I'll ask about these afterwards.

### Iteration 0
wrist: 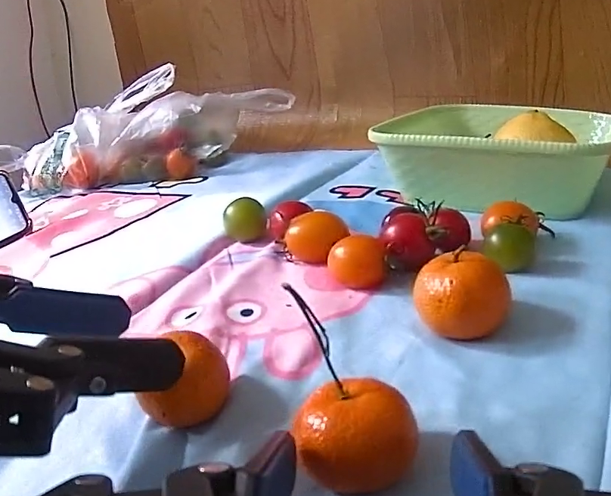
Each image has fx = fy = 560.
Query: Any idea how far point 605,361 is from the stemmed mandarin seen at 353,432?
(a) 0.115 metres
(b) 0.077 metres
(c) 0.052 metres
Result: (a) 0.115 metres
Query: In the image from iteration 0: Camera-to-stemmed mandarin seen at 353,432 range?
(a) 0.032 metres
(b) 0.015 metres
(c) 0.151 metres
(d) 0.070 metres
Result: (c) 0.151 metres

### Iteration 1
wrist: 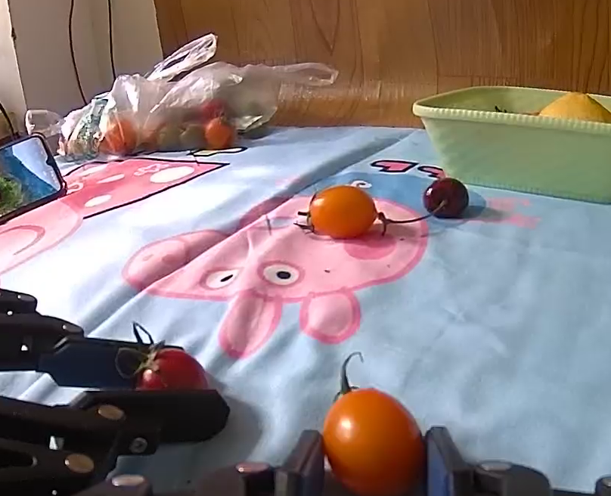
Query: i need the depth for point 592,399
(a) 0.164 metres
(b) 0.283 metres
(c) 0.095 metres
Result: (a) 0.164 metres
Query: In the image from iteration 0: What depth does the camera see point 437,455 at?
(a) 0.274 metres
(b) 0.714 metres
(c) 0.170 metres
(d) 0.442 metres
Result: (c) 0.170 metres
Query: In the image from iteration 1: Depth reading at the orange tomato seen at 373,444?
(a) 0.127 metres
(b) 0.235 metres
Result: (a) 0.127 metres
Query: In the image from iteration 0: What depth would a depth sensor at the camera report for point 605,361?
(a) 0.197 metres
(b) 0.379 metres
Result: (a) 0.197 metres
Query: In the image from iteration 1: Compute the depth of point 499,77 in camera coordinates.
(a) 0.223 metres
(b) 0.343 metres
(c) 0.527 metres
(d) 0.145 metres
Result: (c) 0.527 metres
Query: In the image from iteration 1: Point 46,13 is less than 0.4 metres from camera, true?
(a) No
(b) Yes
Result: (a) No
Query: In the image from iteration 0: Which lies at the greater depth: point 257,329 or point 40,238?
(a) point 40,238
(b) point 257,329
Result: (a) point 40,238
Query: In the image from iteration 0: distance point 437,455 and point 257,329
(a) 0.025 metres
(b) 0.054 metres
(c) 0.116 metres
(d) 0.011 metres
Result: (c) 0.116 metres
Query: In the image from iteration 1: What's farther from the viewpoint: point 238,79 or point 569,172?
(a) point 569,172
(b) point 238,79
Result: (b) point 238,79
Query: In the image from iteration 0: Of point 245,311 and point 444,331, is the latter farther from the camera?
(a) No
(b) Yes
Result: (a) No
